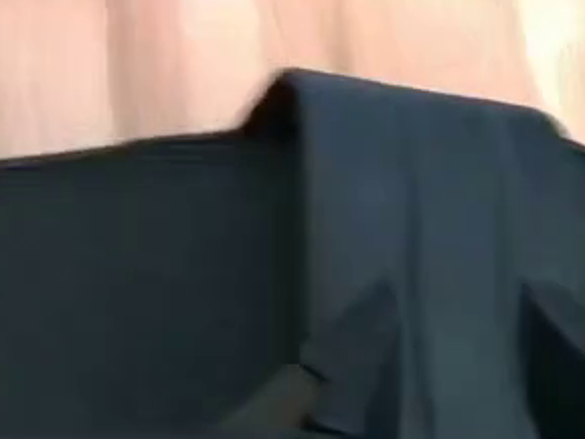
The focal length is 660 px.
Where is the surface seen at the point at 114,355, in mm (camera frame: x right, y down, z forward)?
(-43, 34, 175)

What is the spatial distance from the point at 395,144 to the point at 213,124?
68 mm

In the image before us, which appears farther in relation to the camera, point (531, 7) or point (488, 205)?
point (531, 7)

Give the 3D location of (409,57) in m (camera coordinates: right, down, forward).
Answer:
(0.039, -0.054, 0.212)

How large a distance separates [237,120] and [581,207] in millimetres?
103

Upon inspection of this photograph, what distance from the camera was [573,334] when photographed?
3.09 inches

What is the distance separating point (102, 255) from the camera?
0.180 metres

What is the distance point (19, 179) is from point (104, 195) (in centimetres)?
2.2

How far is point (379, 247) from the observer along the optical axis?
14.6 centimetres

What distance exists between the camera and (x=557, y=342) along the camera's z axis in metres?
0.081

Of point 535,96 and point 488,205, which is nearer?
point 488,205

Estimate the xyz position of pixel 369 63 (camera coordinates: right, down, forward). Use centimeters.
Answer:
(2.5, -5.1, 21.0)

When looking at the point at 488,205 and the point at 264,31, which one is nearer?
the point at 488,205

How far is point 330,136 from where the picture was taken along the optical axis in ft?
0.493

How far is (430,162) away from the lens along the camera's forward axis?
0.505 ft

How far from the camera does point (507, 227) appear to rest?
6.11 inches

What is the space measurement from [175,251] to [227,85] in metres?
0.057

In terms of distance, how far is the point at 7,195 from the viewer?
184 millimetres

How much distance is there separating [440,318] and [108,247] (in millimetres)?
89

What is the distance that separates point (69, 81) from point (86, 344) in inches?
2.99

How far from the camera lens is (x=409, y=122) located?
156 millimetres
